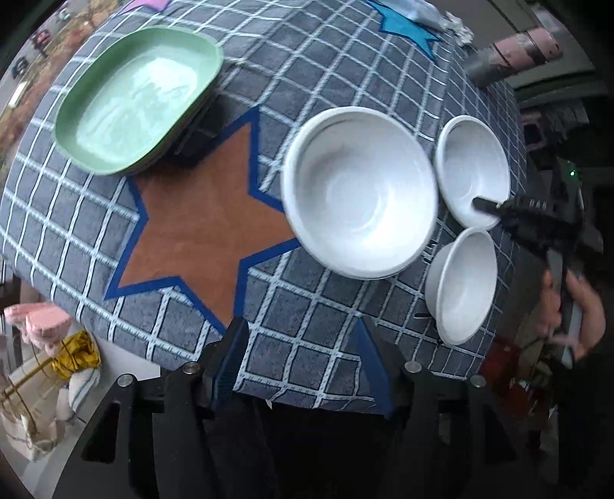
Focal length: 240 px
<question>Please report the distance between the lens and point (x=124, y=128). Measure in cm.</question>
<answer>14.4 cm.</answer>
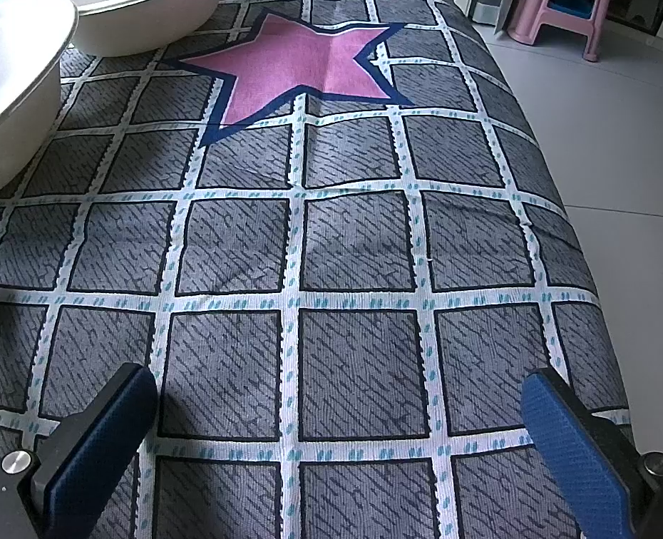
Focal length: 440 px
<question>Please report the distance between the lens and point (x=187, y=95). Measure in cm.</question>
<answer>17.6 cm.</answer>
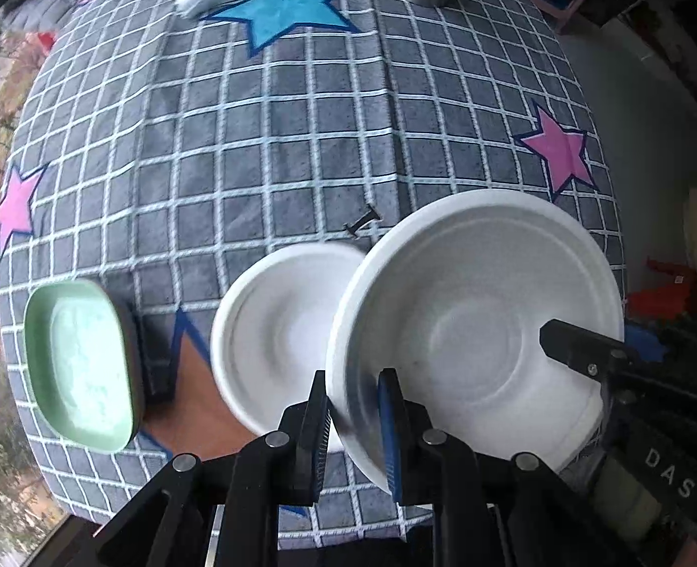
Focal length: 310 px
<question>Please report the distance between the lens and point (x=414, y=458). Measure in cm.</question>
<answer>6.6 cm.</answer>
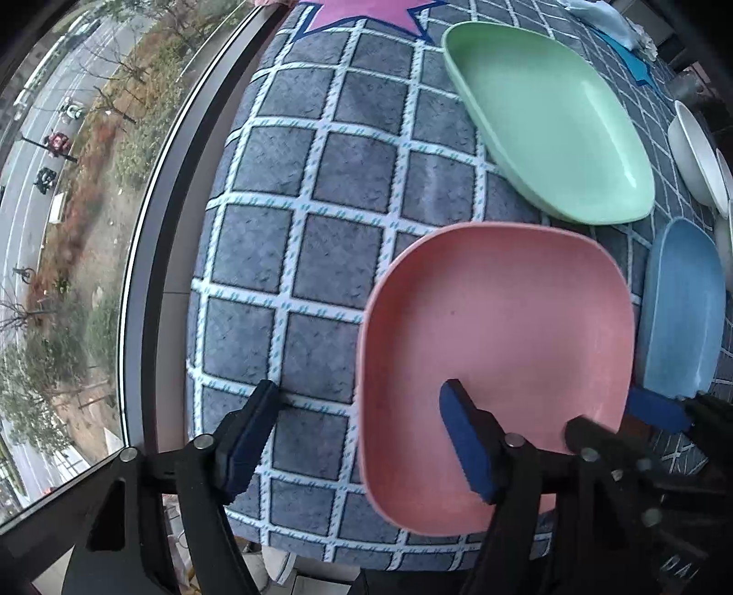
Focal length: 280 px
<question>Please report the distance between the lens and point (x=367, y=220). Measure in cm.</question>
<answer>11.8 cm.</answer>
